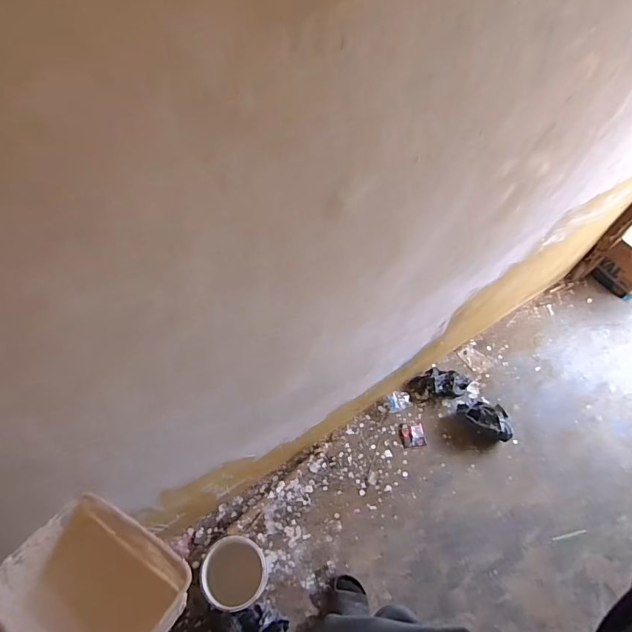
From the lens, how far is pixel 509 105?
0.604 m

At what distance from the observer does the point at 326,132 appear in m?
0.439

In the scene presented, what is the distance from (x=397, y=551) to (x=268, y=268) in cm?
112.6

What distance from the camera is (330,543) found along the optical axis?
1.272 meters

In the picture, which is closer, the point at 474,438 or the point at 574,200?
the point at 574,200

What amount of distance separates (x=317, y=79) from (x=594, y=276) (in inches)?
75.92

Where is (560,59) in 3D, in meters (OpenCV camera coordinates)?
(0.330, -0.347, 0.595)

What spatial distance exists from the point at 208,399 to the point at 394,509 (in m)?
0.909

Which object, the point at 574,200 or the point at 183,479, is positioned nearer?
the point at 183,479

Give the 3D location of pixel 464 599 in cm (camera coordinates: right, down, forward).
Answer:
(44.0, 84.8, 120.5)

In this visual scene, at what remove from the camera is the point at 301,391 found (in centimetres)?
97.2

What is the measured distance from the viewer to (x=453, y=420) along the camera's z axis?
59.36 inches

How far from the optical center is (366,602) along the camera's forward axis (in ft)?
3.803

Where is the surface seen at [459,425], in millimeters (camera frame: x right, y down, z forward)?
(514, 401, 1491)

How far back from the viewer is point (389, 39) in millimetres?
403

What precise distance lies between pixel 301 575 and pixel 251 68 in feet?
4.334

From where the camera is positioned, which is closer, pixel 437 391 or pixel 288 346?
pixel 288 346

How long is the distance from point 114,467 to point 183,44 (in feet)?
2.052

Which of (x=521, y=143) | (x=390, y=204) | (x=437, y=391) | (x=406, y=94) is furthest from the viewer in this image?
(x=437, y=391)

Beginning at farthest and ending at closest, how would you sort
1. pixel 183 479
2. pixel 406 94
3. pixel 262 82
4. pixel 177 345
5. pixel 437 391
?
pixel 437 391
pixel 183 479
pixel 177 345
pixel 406 94
pixel 262 82

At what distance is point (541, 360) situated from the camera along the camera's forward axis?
1675mm

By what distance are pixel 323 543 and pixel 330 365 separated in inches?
27.13

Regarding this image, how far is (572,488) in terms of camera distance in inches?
57.38
